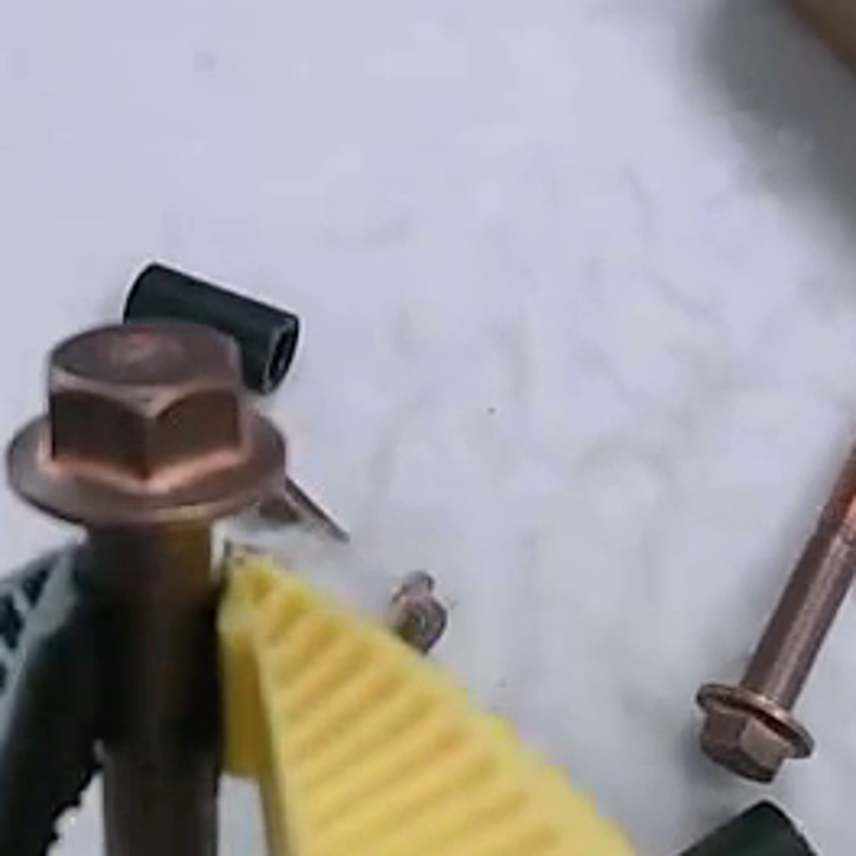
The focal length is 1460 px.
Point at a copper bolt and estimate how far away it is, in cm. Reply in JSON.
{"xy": [750, 734], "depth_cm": 26.1}
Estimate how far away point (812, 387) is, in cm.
30.2
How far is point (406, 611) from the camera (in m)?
0.292
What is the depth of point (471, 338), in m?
0.322
